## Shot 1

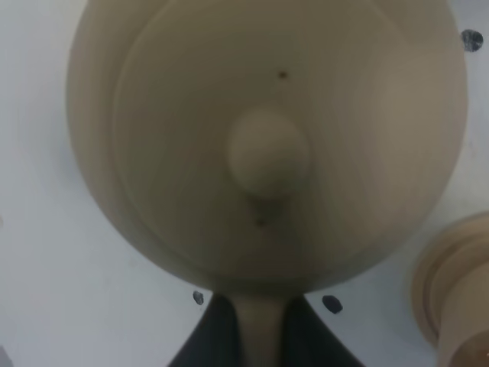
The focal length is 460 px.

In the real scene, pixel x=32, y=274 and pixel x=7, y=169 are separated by 81 millimetres, point to point.
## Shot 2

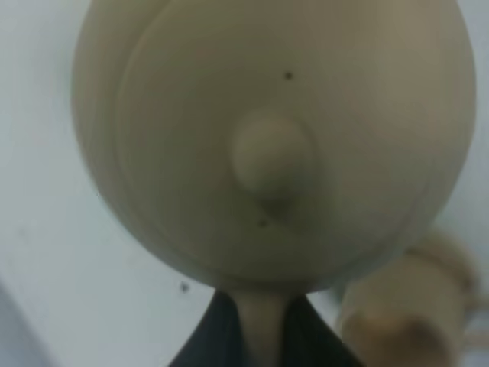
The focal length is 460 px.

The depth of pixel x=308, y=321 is 100 millimetres.
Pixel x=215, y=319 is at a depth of 102 millimetres.
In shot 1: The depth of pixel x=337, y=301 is 223 millimetres.
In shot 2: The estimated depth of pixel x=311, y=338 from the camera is 93 millimetres.
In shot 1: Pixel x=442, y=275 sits 192 millimetres from the camera.
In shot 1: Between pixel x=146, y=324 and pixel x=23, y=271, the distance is 119 millimetres.
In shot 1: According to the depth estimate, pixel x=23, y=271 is 351 millimetres from the camera.
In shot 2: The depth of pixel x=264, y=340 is 100 millimetres.
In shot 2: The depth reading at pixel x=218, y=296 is 113 millimetres.
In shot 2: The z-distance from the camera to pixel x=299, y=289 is 104 millimetres.
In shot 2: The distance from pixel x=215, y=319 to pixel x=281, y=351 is 16 millimetres.
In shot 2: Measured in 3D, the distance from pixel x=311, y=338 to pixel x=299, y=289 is 13 millimetres.
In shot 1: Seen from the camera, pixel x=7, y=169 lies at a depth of 314 millimetres.
